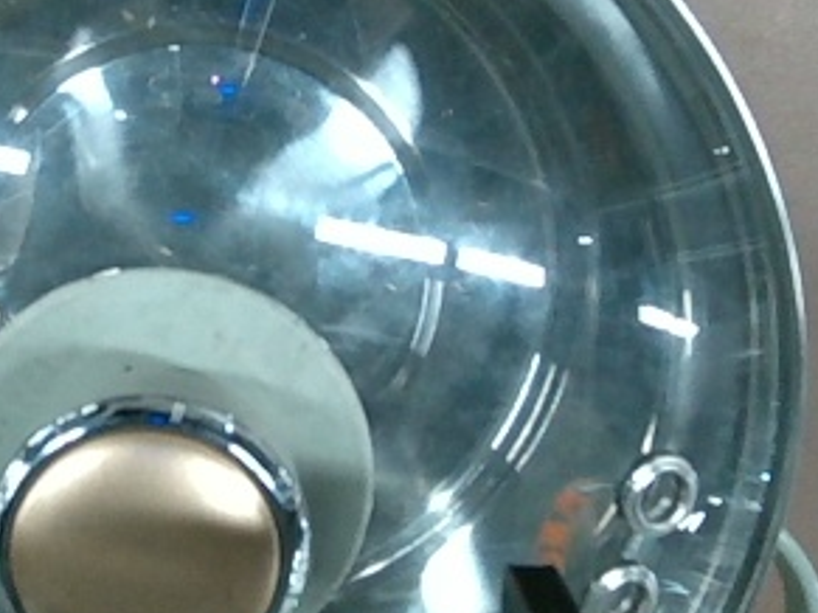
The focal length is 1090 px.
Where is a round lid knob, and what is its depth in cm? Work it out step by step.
Location: (141, 538)
Edges: (1, 555), (285, 555)
Span in the image = 285 - 1 = 284 px
Actual span ≈ 3.8 cm
Distance = focal length · actual span / span in the image = 1090 · 3.8 / 284 = 14.6 cm
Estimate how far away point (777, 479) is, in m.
0.199
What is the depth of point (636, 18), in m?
0.194
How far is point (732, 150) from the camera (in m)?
0.193
